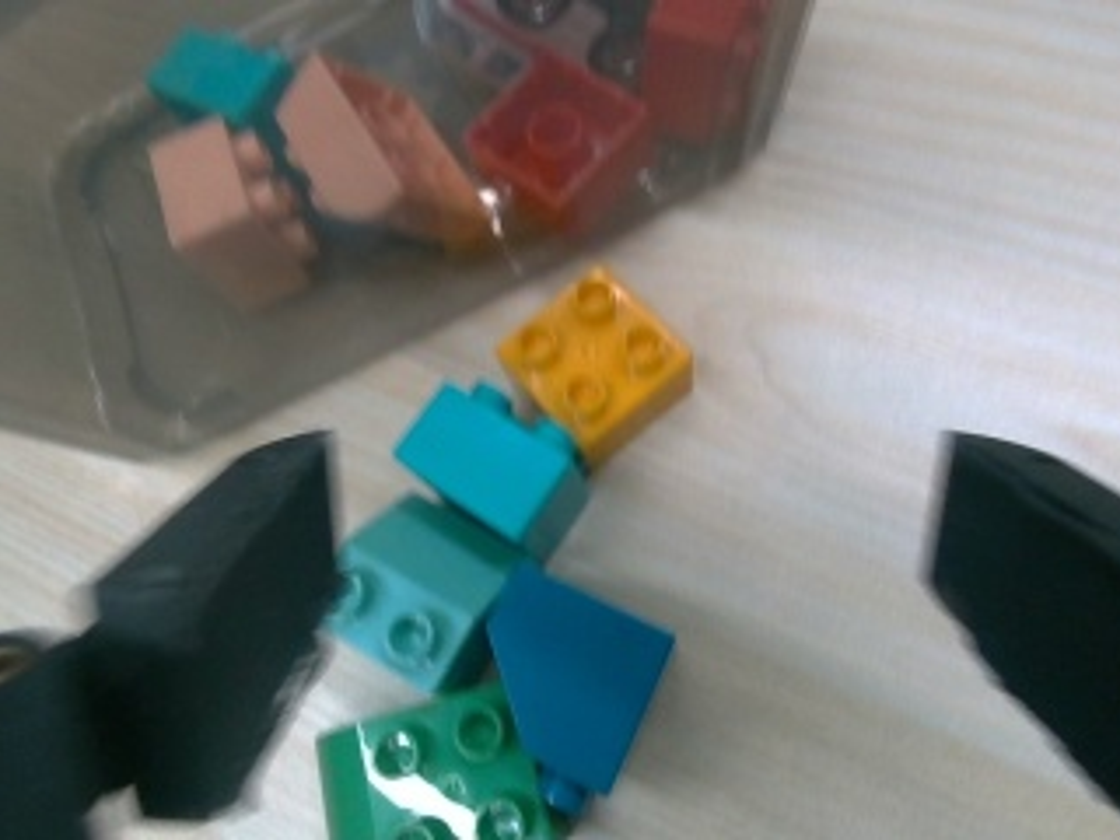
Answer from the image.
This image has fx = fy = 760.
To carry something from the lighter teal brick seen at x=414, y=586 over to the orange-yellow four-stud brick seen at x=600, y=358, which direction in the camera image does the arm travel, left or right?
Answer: right
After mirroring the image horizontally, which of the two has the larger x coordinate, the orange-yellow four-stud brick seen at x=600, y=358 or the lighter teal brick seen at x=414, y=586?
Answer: the lighter teal brick
